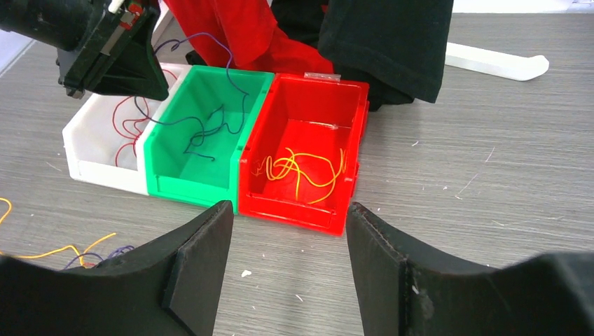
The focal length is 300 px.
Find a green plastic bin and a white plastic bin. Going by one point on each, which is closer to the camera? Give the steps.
Green plastic bin: at (197, 189), depth: about 35.4 cm
White plastic bin: at (93, 141), depth: about 41.0 cm
Compare the depths: 35.4 < 41.0
Closer: green plastic bin
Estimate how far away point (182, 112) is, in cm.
39.7
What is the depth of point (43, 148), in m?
0.473
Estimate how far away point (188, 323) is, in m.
0.089
